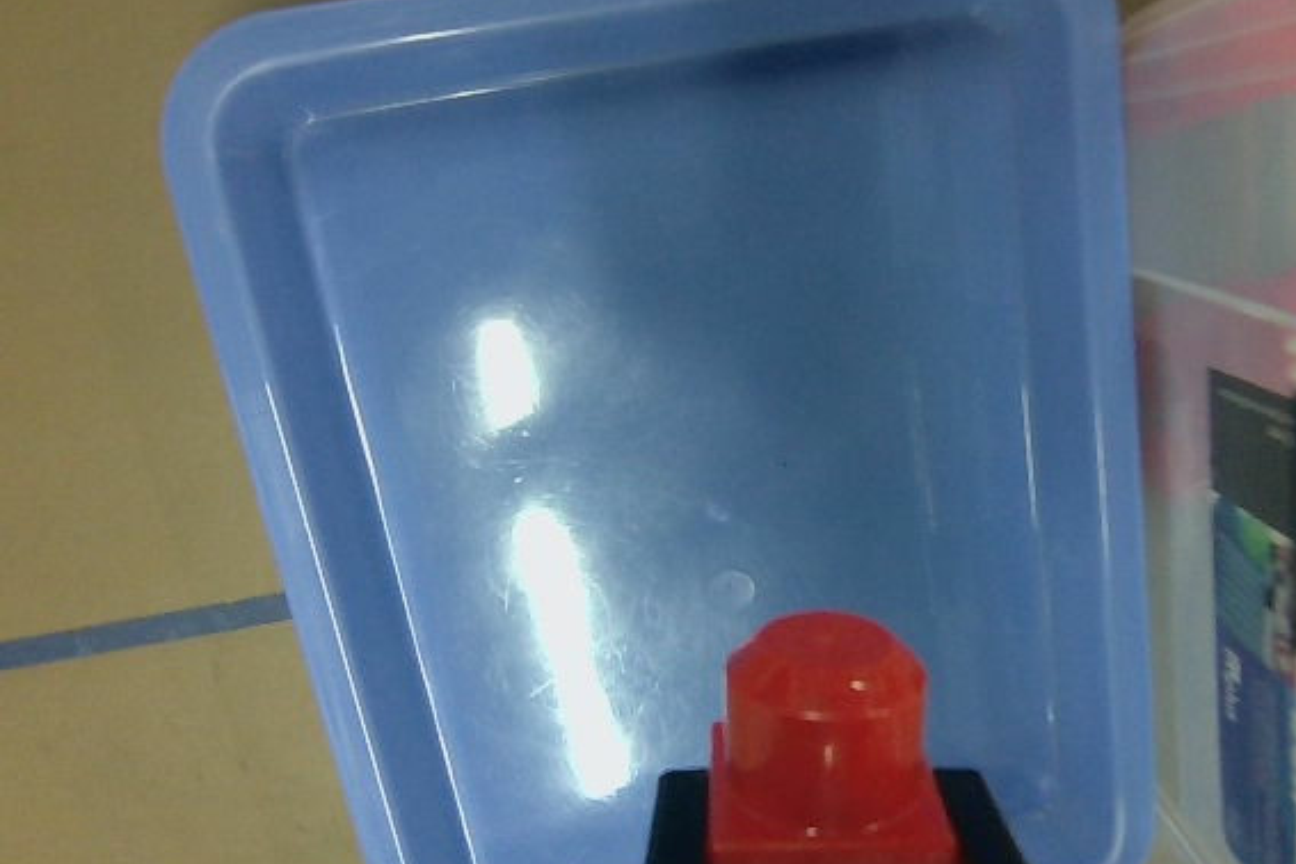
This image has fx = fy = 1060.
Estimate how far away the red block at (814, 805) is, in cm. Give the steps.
Physical span ≈ 3.1 cm
Edge pixels: (712, 805), (942, 805)
Span in pixels = 942 - 712 = 230 px
Depth = focal length * physical span / span in pixels = 1060 * 3.1 / 230 = 14.3 cm
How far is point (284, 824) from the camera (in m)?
0.366
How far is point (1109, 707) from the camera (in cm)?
35.5
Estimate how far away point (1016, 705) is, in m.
0.382
